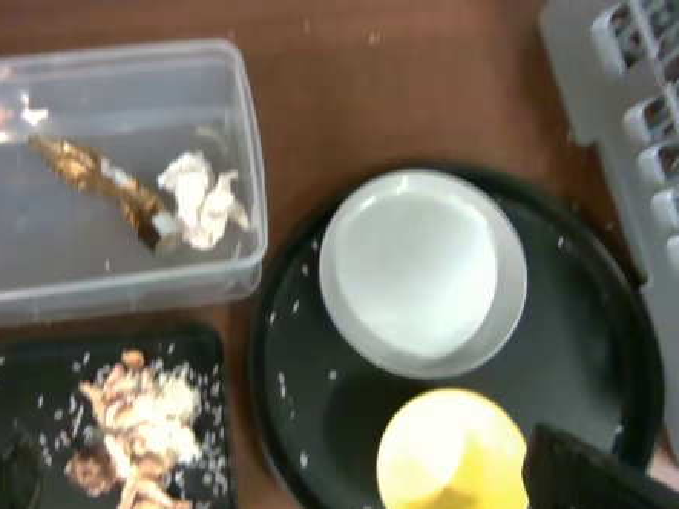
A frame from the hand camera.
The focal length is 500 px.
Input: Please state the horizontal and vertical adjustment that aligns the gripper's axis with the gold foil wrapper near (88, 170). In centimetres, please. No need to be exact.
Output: 18 cm left and 4 cm down
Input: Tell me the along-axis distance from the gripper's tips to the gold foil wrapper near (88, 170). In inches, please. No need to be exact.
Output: 14 in
